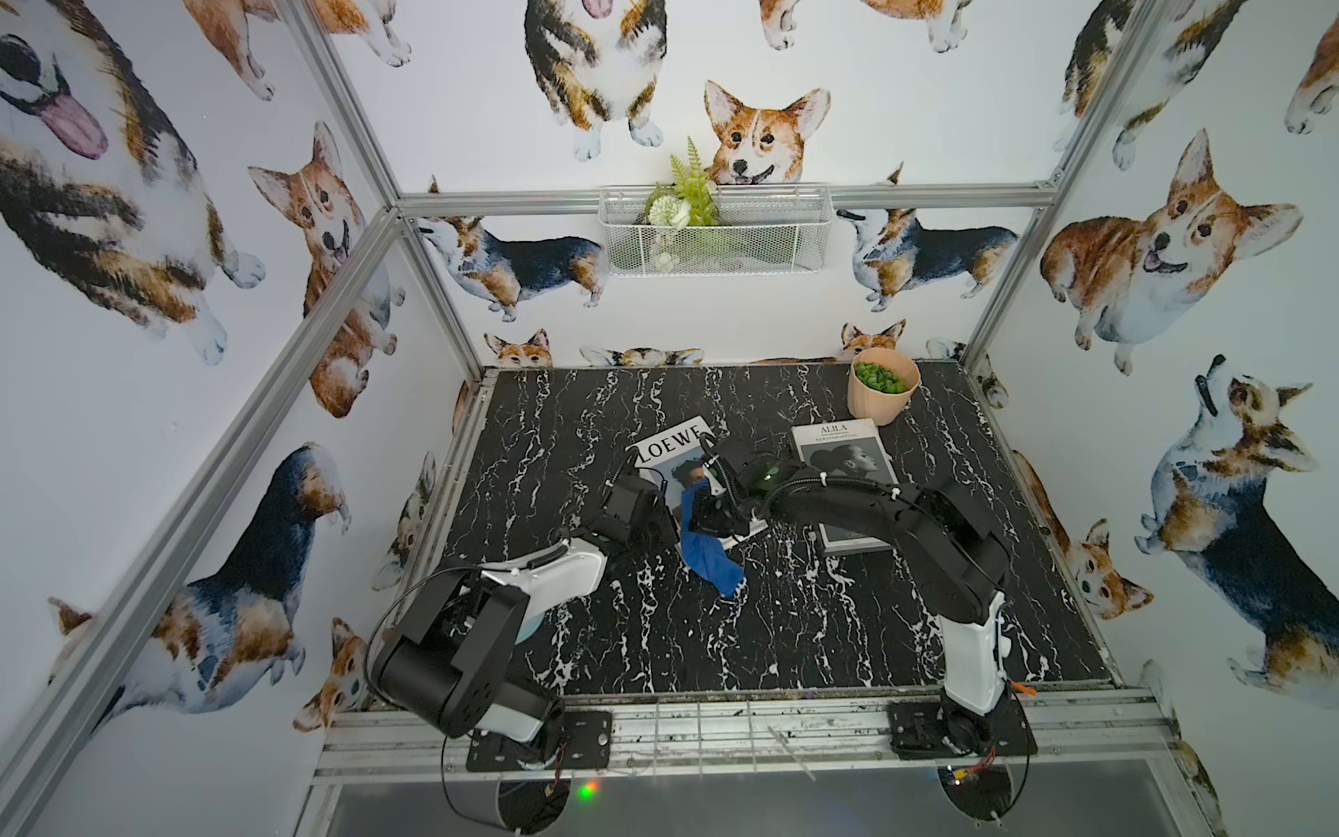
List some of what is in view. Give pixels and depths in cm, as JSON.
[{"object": "green fern with white flowers", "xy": [689, 201], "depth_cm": 83.2}, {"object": "peach plant pot", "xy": [882, 382], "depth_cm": 105.7}, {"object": "green succulent plant", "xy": [879, 377], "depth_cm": 106.2}, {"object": "aluminium front rail", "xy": [1102, 726], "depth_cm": 77.6}, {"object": "aluminium frame post", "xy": [1051, 192], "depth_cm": 93.6}, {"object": "white wire basket", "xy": [760, 227], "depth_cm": 85.5}]
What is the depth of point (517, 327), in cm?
118.4
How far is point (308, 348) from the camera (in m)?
0.693
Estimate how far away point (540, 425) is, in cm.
113.4
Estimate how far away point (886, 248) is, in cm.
106.0
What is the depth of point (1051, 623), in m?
0.859
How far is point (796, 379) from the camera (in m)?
1.223
